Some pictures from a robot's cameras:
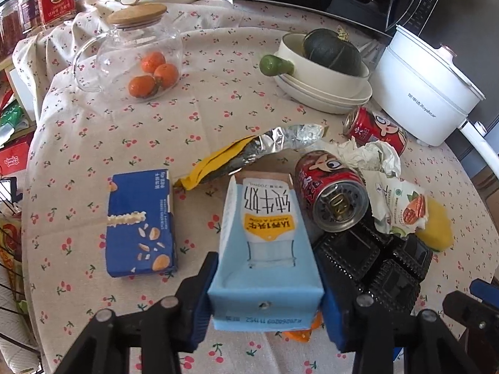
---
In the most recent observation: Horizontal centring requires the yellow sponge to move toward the left.
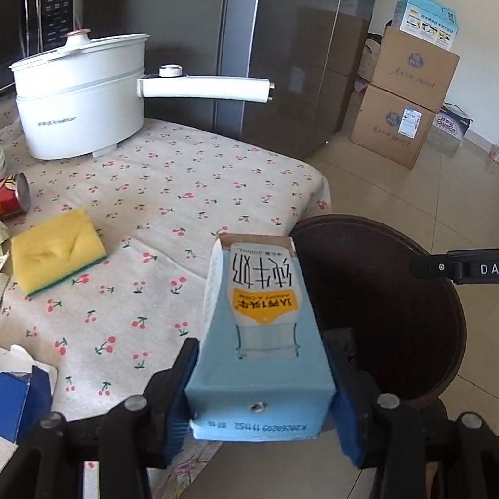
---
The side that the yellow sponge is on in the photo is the left.
